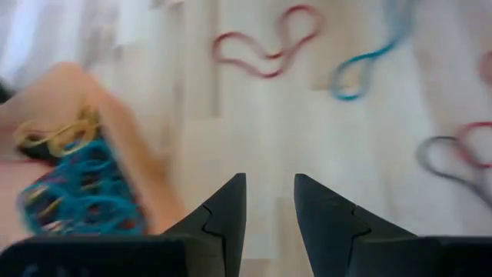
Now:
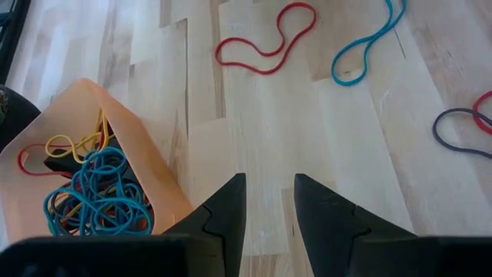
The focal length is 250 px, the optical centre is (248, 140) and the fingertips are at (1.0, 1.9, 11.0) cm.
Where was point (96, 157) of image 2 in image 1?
[80, 150]
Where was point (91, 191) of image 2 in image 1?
[74, 187]
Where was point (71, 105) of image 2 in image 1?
[51, 89]
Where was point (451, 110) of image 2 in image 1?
[439, 137]
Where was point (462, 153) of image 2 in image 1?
[445, 179]
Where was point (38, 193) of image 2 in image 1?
[10, 182]
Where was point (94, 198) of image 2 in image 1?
[76, 194]
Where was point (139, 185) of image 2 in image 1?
[126, 183]
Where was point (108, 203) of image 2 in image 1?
[92, 200]
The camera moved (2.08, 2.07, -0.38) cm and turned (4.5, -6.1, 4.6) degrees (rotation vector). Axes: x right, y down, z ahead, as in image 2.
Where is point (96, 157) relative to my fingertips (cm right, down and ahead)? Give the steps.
Same point in image 1: (80, 150)
Lens distortion: small
Corrected for the turn = (80, 150) rotated by (-4.5, 6.1, -4.6) degrees = (117, 180)
Disparity in y = 180 - 157 = 23 px
Pixels from centre = 180 - 140 = 40 px
Depth = (focal length * move down - pixels from centre * move ahead) / disparity = (250 * 2.07 - 40 * (-0.38)) / 23 = (517.5 - (-15.2)) / 23 = 532.7 / 23 = 23.2 cm
Right of the camera = (x - centre x) * depth / focal length = (96 - 248) * 23.2 / 250 = -14.1 cm
Down from the camera = (y - centre y) * depth / focal length = (157 - 140) * 23.2 / 250 = 1.6 cm
From the fingertips = (right, down, depth) - fingertips = (-14.1, 1.6, 23.2) - (1.0, 1.9, 11.0) = (-15.1, -0.3, 12.2) cm
Is that point where the fingertips would close? no
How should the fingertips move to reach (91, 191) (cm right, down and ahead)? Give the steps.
Same point in image 1: (74, 187)
Lens distortion: small
Corrected for the turn = (74, 187) rotated by (-4.5, 6.1, -4.6) degrees = (113, 216)
Disparity in y = 216 - 191 = 25 px
Pixels from centre = 216 - 140 = 76 px
Depth = (focal length * move down - pixels from centre * move ahead) / disparity = (250 * 2.07 - 76 * (-0.38)) / 25 = (517.5 - (-28.88)) / 25 = 546.38 / 25 = 21.9 cm
Right of the camera ~ -13.9 cm
Down from the camera ~ 4.5 cm
From the fingertips = (right, down, depth) - fingertips = (-13.9, 4.5, 21.9) - (1.0, 1.9, 11.0) = (-14.9, 2.6, 10.9) cm
Is that point where the fingertips would close? no
